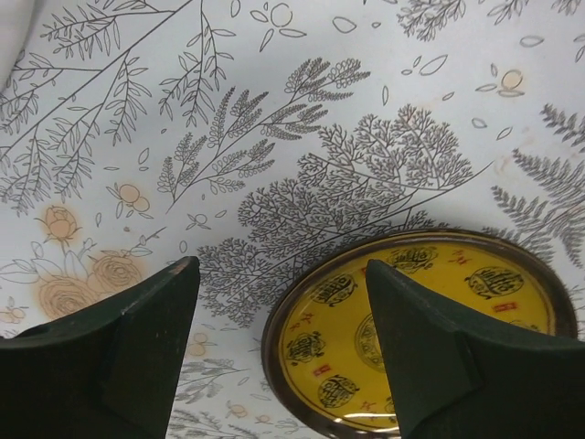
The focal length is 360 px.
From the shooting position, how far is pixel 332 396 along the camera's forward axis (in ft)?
0.698

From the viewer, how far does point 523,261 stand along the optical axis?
154 mm

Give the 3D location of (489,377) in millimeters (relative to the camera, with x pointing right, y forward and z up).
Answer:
(35, 61, -27)

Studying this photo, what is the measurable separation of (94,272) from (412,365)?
175 mm

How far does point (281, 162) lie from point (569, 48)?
0.393 feet

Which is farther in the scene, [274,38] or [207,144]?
[207,144]

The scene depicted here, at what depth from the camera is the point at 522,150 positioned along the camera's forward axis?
0.505 ft

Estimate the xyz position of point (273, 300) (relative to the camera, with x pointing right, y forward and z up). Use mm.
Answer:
(-6, 200, -43)

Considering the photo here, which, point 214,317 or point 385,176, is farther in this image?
point 214,317

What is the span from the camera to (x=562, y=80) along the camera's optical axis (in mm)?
140

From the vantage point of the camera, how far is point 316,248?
183 millimetres

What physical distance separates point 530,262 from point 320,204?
0.312 ft

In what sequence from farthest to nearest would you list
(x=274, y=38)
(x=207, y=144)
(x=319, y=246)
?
(x=319, y=246), (x=207, y=144), (x=274, y=38)

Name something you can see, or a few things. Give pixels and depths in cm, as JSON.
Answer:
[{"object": "pale sheet", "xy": [302, 110], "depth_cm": 15.2}]

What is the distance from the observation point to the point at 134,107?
0.155 m

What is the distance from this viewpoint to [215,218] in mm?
178

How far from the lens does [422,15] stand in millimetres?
133

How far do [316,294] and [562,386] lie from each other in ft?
0.427
